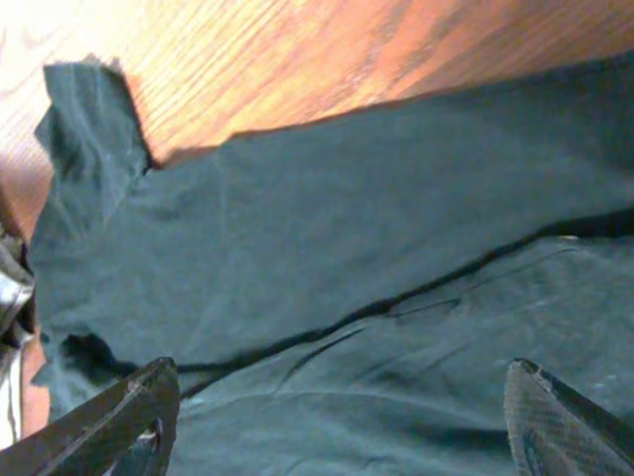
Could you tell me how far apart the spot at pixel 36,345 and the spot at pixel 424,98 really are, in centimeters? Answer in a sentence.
Measured point to point, the spot at pixel 36,345 and the spot at pixel 424,98 are 47.7 cm apart.
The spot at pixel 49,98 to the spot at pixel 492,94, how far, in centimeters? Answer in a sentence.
The straight-line distance between the spot at pixel 49,98 and the spot at pixel 492,94 is 38.2 cm.
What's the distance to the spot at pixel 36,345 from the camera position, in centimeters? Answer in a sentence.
The z-distance from the camera to the spot at pixel 36,345 is 46.8 cm.
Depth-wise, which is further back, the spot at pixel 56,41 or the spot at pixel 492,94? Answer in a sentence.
For the spot at pixel 56,41 versus the spot at pixel 492,94, the deeper object is the spot at pixel 56,41.
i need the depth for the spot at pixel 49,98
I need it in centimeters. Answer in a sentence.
The estimated depth of the spot at pixel 49,98 from the camera is 39.0 cm.
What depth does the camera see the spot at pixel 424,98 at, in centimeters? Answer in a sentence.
The spot at pixel 424,98 has a depth from the camera of 19.3 cm.
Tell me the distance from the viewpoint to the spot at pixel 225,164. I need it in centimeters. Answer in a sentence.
The estimated depth of the spot at pixel 225,164 from the camera is 27.2 cm.
